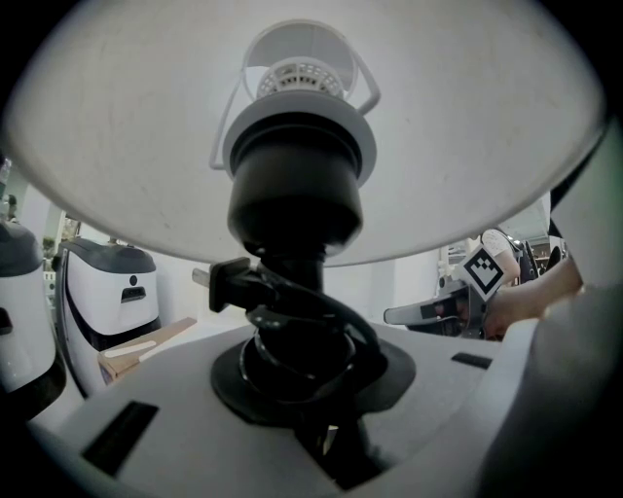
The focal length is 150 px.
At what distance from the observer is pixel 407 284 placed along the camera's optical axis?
94.4 cm

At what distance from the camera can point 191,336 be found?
44.0cm

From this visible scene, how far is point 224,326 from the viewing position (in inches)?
23.20

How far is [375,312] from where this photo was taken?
2.728 feet

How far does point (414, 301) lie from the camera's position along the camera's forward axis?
93.4cm

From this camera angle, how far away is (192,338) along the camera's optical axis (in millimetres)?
424

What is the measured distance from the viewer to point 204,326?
1.796 ft

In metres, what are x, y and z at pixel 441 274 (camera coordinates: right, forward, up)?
(1.095, 0.985, -0.224)

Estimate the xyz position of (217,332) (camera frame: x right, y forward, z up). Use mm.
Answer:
(-410, 529, -369)

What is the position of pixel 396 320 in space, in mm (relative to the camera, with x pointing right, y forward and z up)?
(143, 211, -121)

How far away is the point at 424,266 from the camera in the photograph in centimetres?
99.5

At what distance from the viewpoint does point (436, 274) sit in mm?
999
